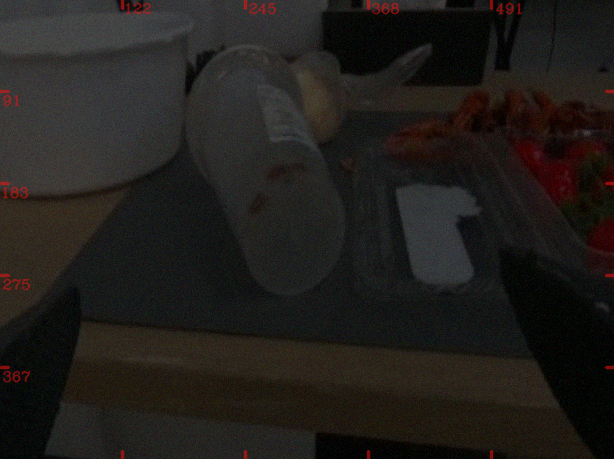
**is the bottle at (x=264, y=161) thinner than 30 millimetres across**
no

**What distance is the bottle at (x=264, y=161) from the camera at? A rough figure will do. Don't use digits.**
two hundred seventy-one millimetres

